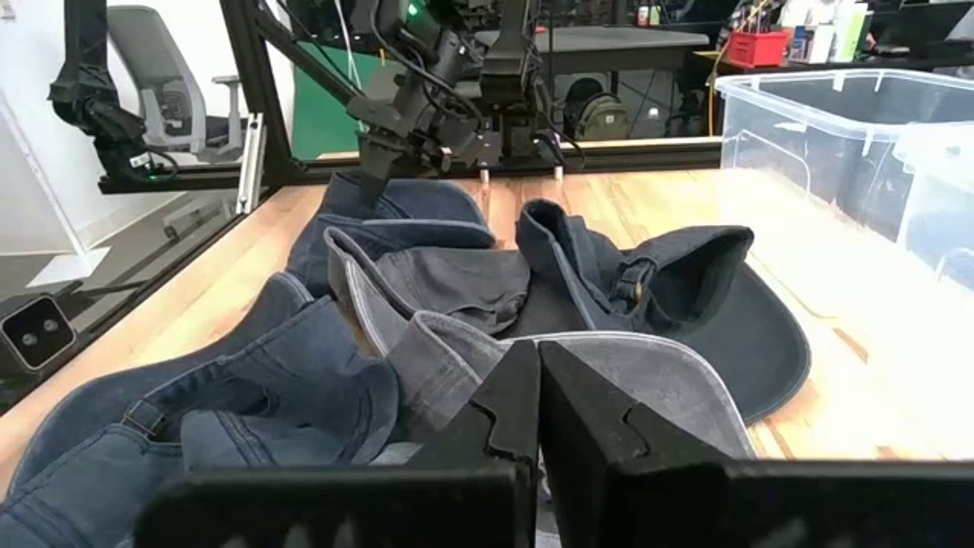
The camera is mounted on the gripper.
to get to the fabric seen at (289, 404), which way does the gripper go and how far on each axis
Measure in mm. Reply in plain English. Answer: The gripper-frame move from the fingertips to the fabric seen at (289, 404) is 129 mm to the left, 114 mm down and 142 mm forward.
